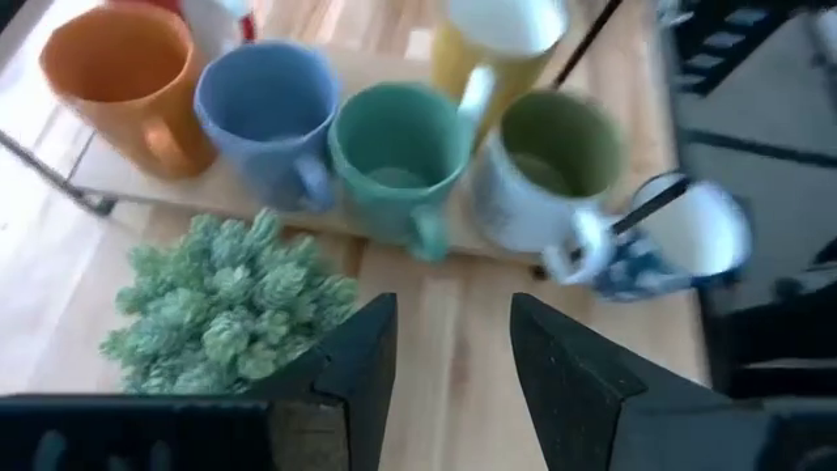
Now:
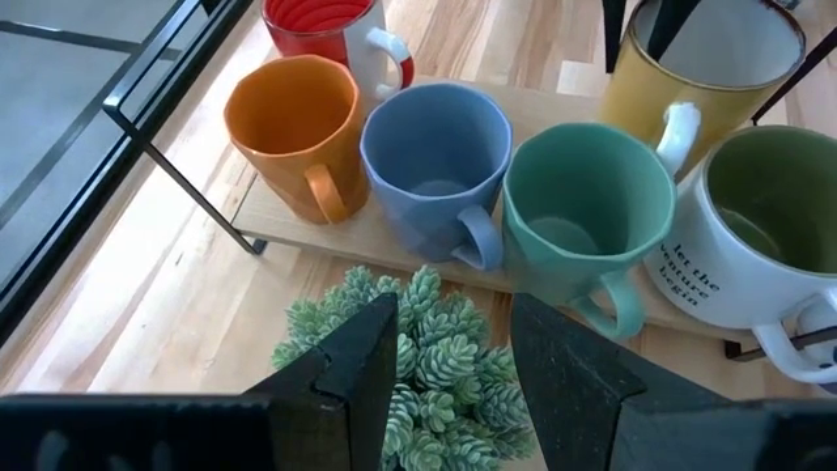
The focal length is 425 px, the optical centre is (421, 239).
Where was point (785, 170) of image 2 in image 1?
[563, 125]
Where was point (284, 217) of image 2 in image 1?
[128, 173]
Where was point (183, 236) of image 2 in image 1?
[11, 199]
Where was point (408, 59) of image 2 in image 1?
[248, 16]
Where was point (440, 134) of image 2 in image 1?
[280, 90]
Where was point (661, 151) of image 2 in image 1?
[462, 106]
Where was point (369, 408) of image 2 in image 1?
on the gripper
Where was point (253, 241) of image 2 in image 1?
[97, 201]
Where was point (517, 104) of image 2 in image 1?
[364, 66]
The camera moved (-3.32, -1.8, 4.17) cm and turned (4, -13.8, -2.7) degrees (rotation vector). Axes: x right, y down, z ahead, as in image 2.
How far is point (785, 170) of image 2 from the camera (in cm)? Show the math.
In image 1: (563, 125)
Lens distortion: small
Corrected for the turn = (563, 125) rotated by (-4, 13.8, 2.7) degrees = (691, 155)
Shift in x = 691 - 785 = -94 px
Pixels from centre = 691 - 421 = 270 px
Depth = (focal length · move right - pixels from centre · move ahead) / shift = (425 · (-3.32) - 270 · 4.17) / (-94) = (-1411 - 1125.9) / (-94) = -2536.9 / (-94) = 27.0 cm
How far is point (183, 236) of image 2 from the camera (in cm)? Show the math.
In image 1: (11, 199)
Lens distortion: small
Corrected for the turn = (11, 199) rotated by (-4, 13.8, 2.7) degrees = (176, 219)
Shift in y = 219 - 236 = -17 px
Pixels from centre = 219 - 239 = -20 px
Depth = (focal length · move down - pixels from centre · move ahead) / shift = (425 · (-1.8) - (-20) · 4.17) / (-17) = (-765 - (-83.4)) / (-17) = -681.6 / (-17) = 40.1 cm
